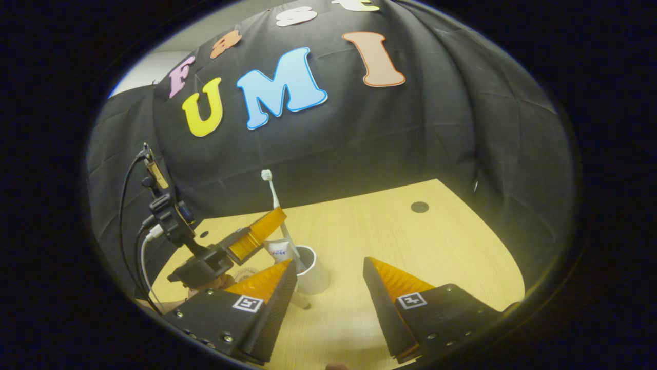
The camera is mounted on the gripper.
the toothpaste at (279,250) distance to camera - 216 millimetres
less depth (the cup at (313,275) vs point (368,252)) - the cup at (313,275)
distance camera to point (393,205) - 445 millimetres
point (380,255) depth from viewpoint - 307 millimetres
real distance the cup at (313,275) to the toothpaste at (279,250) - 69 millimetres
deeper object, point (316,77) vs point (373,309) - point (316,77)
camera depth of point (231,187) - 691 millimetres
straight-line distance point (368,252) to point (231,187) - 682 millimetres
